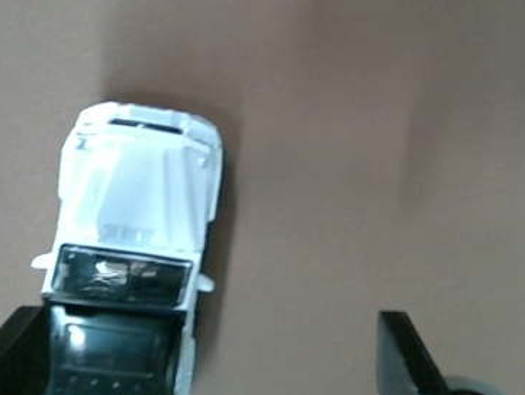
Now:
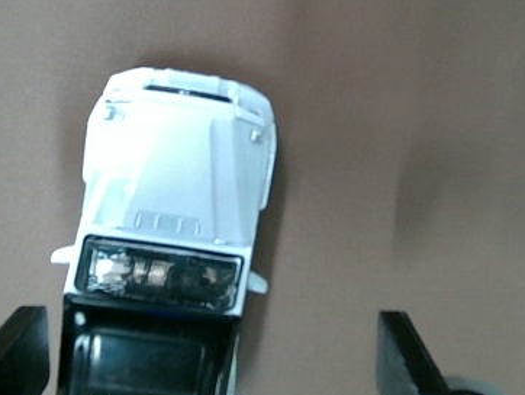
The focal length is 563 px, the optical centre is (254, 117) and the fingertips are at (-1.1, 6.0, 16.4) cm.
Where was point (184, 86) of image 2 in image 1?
[144, 119]
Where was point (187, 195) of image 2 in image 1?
[145, 211]
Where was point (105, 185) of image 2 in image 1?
[77, 202]
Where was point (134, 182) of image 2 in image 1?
[100, 200]
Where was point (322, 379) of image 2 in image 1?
[273, 363]
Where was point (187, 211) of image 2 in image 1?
[146, 224]
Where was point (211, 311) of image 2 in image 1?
[163, 306]
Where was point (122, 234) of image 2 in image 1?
[91, 243]
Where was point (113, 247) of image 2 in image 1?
[84, 254]
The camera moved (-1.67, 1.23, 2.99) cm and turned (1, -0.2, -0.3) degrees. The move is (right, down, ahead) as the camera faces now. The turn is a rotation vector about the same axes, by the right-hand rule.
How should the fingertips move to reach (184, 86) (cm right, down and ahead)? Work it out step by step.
Same point in image 1: (144, 119)
Lens distortion: small
Corrected for the turn = (144, 119) rotated by (-1, 0.2, 0.3) degrees = (146, 128)
Disparity in y = 128 − 86 = 42 px
Pixels from centre = 128 − 117 = 11 px
Depth = (focal length × move down − pixels from centre × move ahead) / disparity = (563 × 1.23 − 11 × 2.99) / 42 = (692.49 − 32.89) / 42 = 659.6 / 42 = 15.7 cm
Right of the camera = (x − centre x) × depth / focal length = (184 − 254) × 15.7 / 563 = -2.0 cm
Down from the camera = (y − centre y) × depth / focal length = (86 − 117) × 15.7 / 563 = -0.9 cm
From the fingertips = (right, down, depth) − fingertips = (-2.0, -0.9, 15.7) − (-1.1, 6.0, 16.4) = (-0.9, -6.9, -0.7) cm
Between the fingers? no
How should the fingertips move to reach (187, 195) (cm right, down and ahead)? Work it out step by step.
Same point in image 1: (145, 211)
Lens distortion: small
Corrected for the turn = (145, 211) rotated by (-1, 0.2, 0.3) degrees = (146, 220)
Disparity in x = 146 − 187 = -41 px
Pixels from centre = 146 − 254 = -108 px
Depth = (focal length × move right − pixels from centre × move ahead) / disparity = (563 × (-1.67) − (-108) × 2.99) / (-41) = (-940.21 − (-322.92)) / (-41) = -617.29 / (-41) = 15.1 cm
Right of the camera = (x − centre x) × depth / focal length = (187 − 254) × 15.1 / 563 = -1.8 cm
Down from the camera = (y − centre y) × depth / focal length = (195 − 117) × 15.1 / 563 = 2.1 cm
From the fingertips = (right, down, depth) − fingertips = (-1.8, 2.1, 15.1) − (-1.1, 6.0, 16.4) = (-0.7, -3.9, -1.3) cm
Between the fingers? no
